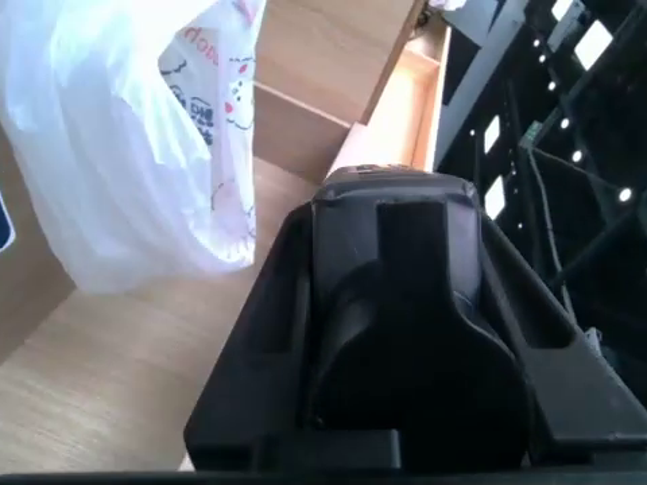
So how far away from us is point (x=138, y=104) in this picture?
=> 24.6 cm
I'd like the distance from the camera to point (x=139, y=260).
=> 40.5 cm
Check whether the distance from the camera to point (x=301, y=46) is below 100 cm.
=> Yep
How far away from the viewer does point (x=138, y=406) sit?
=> 51.5 cm
